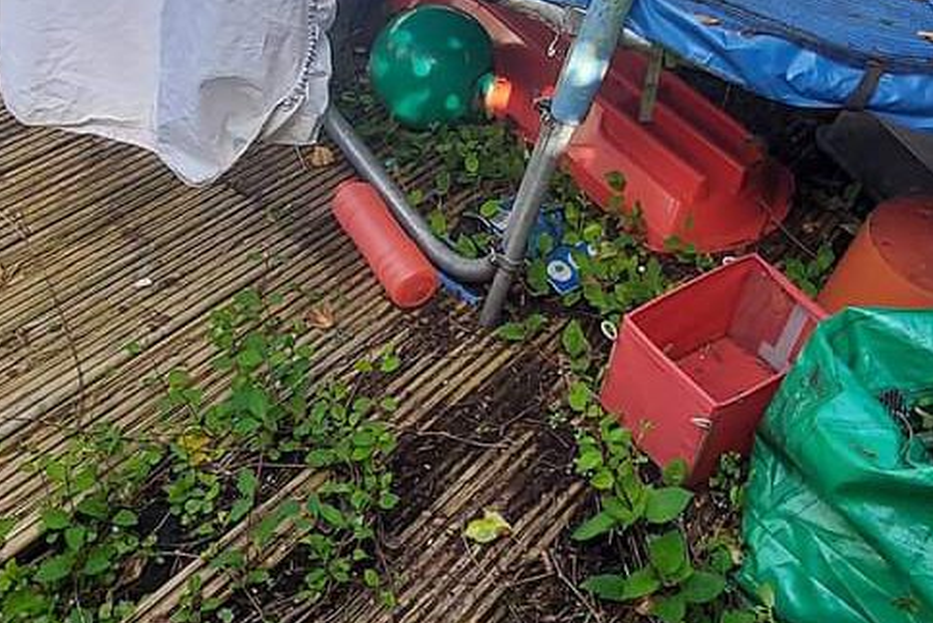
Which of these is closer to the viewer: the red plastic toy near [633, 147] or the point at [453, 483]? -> point at [453, 483]
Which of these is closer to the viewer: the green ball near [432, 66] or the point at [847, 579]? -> point at [847, 579]
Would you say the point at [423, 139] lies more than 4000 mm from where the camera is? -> no
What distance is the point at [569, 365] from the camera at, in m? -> 1.630
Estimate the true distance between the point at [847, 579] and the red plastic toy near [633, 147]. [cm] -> 74.4
